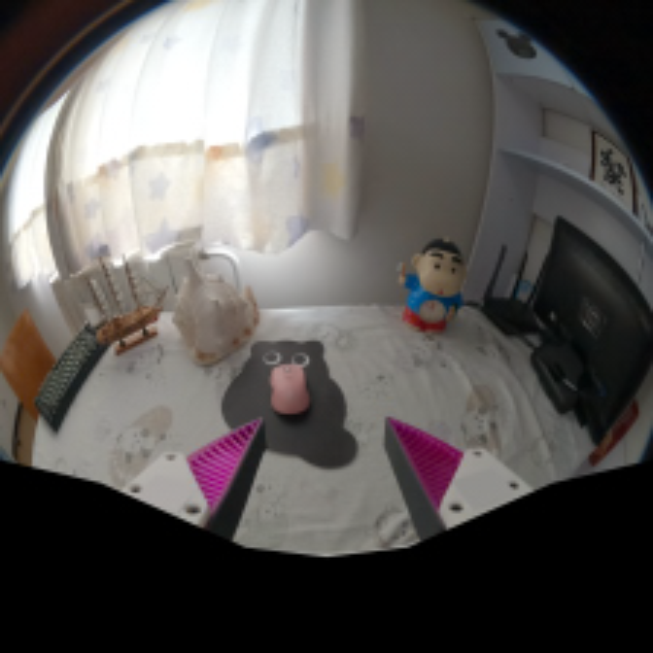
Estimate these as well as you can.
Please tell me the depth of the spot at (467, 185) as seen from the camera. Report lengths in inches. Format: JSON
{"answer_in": 26.2}
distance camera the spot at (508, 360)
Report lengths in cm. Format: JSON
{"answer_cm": 53.5}
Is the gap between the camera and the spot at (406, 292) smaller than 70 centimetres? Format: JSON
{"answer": false}
